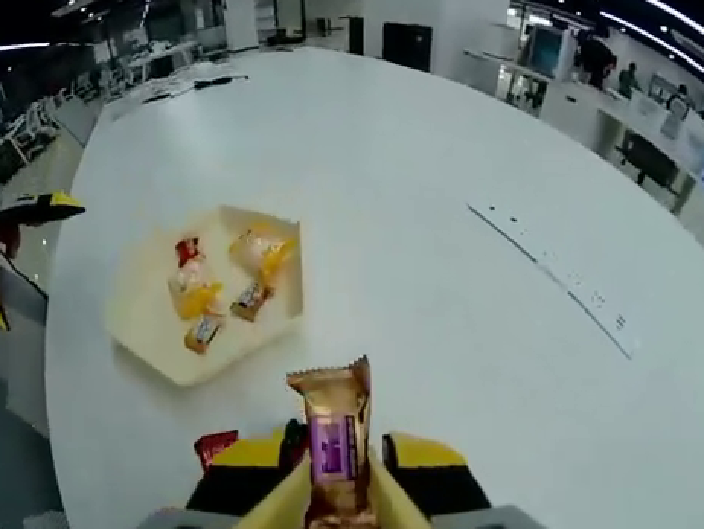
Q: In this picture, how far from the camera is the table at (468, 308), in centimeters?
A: 30.0
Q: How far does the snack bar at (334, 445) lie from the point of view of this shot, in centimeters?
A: 11.4
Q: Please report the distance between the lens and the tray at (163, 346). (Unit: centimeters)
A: 25.4
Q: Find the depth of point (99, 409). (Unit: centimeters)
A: 20.7
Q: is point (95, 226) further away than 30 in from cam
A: nope
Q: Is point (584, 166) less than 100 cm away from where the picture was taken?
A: yep
